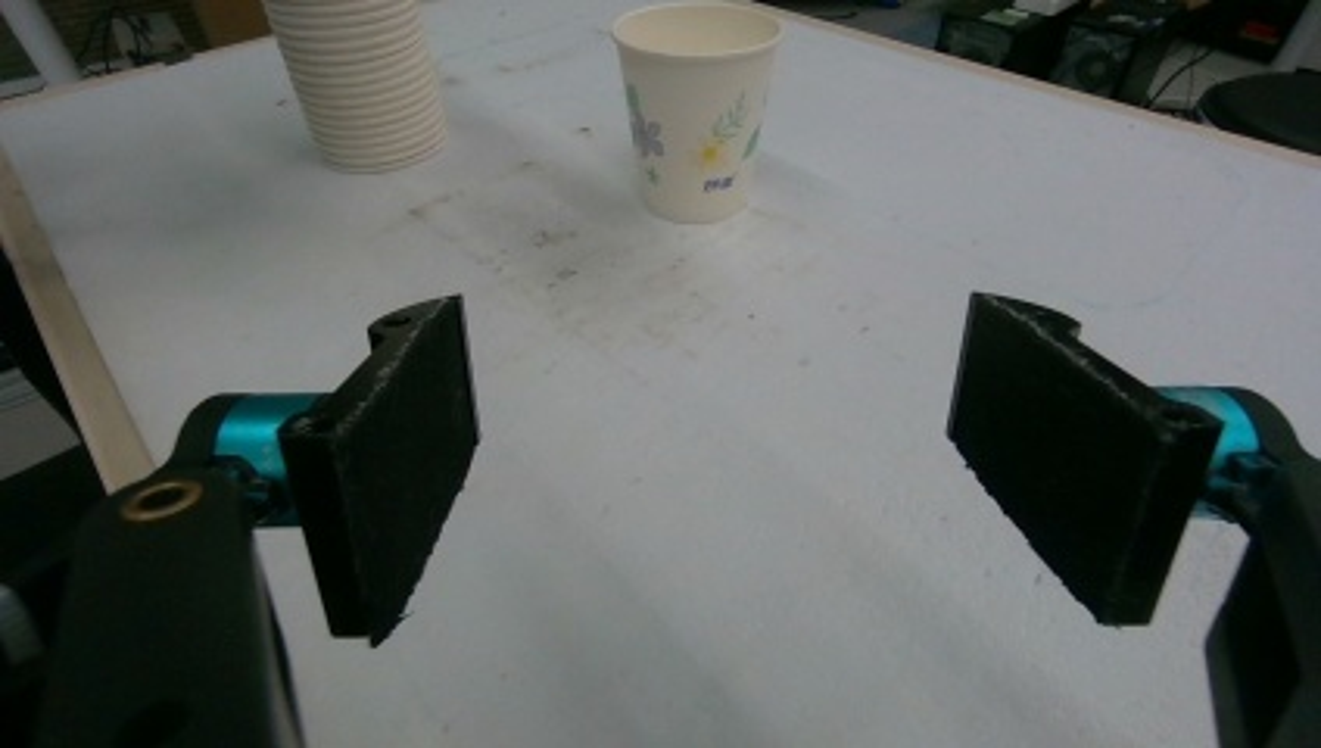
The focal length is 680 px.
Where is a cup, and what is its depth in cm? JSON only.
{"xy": [721, 70], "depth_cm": 26.8}
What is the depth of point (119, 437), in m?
0.233
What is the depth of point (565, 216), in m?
0.330
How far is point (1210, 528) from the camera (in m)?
0.199
